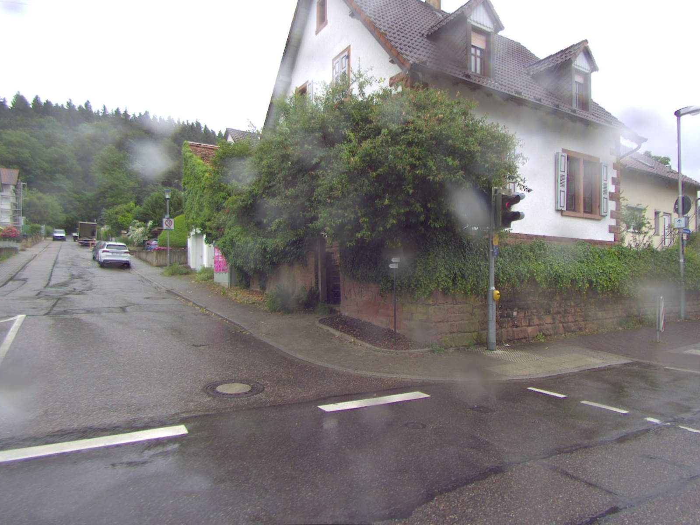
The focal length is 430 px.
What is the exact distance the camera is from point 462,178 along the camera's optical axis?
8.38m

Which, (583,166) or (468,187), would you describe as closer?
(468,187)

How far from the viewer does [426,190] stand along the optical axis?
8010mm

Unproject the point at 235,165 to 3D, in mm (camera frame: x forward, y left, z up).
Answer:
(16588, 4482, 3629)

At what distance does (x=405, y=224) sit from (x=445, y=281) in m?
1.31

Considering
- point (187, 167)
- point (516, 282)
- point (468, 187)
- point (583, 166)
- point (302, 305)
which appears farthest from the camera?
point (187, 167)

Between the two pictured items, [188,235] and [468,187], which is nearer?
[468,187]

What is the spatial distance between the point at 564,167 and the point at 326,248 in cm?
869

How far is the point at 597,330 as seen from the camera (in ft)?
35.5

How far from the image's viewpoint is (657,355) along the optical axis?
8483mm

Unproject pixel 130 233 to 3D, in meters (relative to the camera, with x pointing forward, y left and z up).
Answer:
(51.78, 27.06, 3.38)

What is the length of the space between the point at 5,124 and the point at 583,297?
477 inches

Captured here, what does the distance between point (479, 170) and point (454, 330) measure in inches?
117

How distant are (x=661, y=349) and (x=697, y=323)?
4.19 meters

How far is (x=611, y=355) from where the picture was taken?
8.30 metres

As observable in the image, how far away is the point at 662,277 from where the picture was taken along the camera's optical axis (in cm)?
1357

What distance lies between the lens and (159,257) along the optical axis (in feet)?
89.0

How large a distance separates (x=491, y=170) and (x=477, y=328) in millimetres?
3153

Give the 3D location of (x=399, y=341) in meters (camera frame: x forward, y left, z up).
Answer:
(8.27, -0.94, -1.45)

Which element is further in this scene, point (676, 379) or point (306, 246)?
point (676, 379)

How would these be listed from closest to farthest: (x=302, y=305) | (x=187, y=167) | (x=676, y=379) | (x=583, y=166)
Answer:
(x=302, y=305), (x=676, y=379), (x=583, y=166), (x=187, y=167)

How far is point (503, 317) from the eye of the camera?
9.39 metres

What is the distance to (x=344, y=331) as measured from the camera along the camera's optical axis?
8.83m
